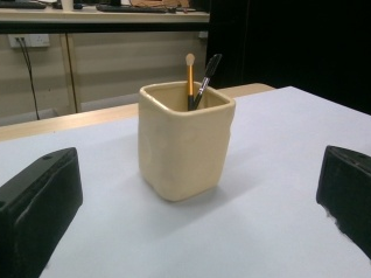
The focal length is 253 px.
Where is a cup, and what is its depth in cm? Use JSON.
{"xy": [187, 140], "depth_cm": 23.2}
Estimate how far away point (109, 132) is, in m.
0.398
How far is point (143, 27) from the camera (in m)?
1.118
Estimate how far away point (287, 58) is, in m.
1.249
